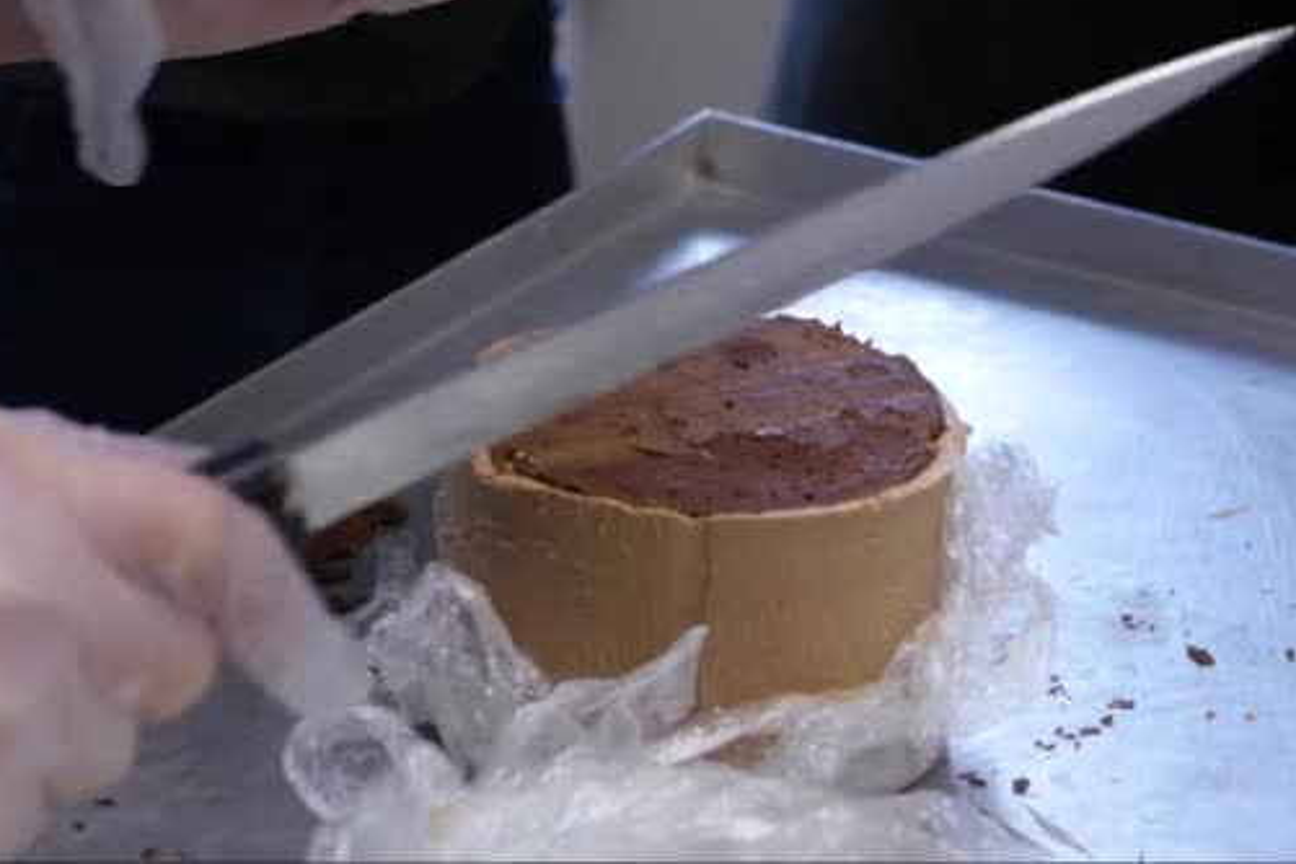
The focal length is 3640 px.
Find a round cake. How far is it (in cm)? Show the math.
Pixel: (723, 516)
Endpoints: (448, 562), (950, 474)
Size in the image = sqrt((950 - 448)^2 + (562 - 474)^2) = 510 px
Real size ≈ 15.5 cm
Distance = focal length * real size / size in the image = 3640 * 15.5 / 510 = 110.6 cm
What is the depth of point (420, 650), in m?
1.139
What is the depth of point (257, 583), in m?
0.965
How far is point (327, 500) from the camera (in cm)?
97.6
